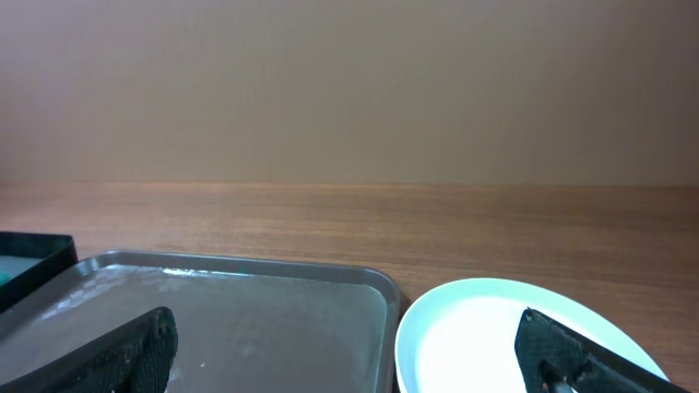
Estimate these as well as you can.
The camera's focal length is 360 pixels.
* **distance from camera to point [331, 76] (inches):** 22.1
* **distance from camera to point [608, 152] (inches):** 20.8
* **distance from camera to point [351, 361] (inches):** 11.7
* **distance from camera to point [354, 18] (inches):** 20.4
